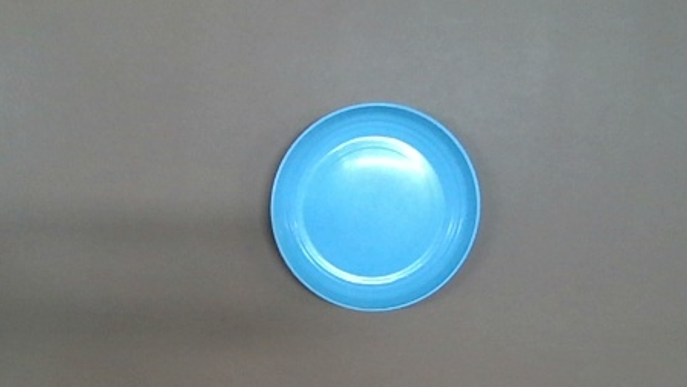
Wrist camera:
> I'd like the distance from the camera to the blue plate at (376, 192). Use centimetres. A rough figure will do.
57 centimetres
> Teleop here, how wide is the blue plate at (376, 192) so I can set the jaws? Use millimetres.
198 millimetres
